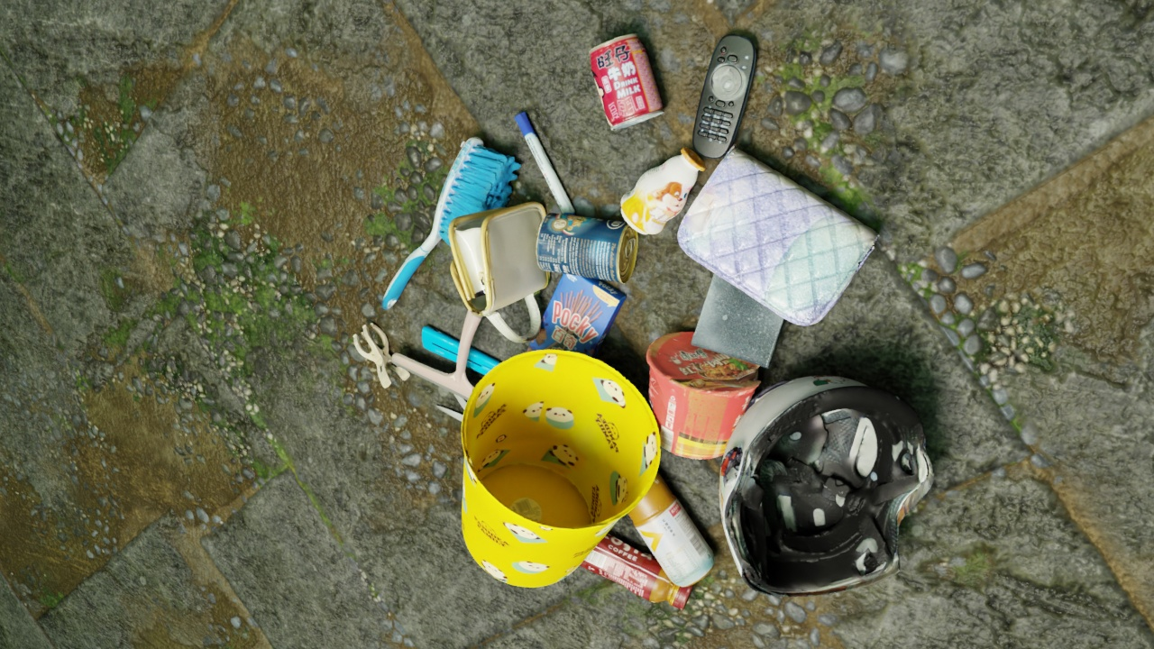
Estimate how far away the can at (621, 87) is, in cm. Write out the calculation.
Edges: (611, 39), (638, 123)
Actual size: about 10.2 cm
Size in the image = sqrt((638 - 611)^2 + (123 - 39)^2) = 88 px
Focal length: about 830 px
Depth = focal length * actual size / size in the image = 830 * 10.2 / 88 = 96.2 cm
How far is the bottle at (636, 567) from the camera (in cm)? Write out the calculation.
Edges: (593, 549), (688, 597)
Actual size: about 14.8 cm
Size in the image = sqrt((688 - 593)^2 + (597 - 549)^2) = 106 px
Depth = focal length * actual size / size in the image = 830 * 14.8 / 106 = 115.9 cm
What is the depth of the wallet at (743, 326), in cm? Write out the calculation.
Edges: (701, 308), (779, 334)
Actual size: about 9.7 cm
Size in the image = sqrt((779 - 701)^2 + (334 - 308)^2) = 82 px
Depth = focal length * actual size / size in the image = 830 * 9.7 / 82 = 98.2 cm
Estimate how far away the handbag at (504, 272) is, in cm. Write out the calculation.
Edges: (520, 204), (520, 343)
Actual size: about 17.4 cm
Size in the image = 343 - 204 = 139 px
Depth = focal length * actual size / size in the image = 830 * 17.4 / 139 = 103.9 cm
